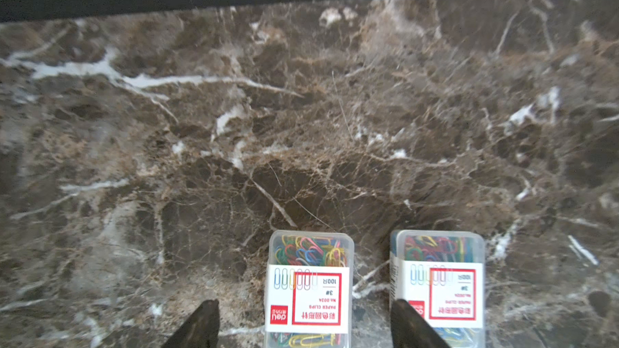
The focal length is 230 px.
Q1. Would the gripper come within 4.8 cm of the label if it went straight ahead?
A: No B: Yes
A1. B

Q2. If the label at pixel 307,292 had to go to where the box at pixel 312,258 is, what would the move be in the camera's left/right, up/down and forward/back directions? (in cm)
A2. 0.3 cm right, then 1.8 cm up, then 0.2 cm forward

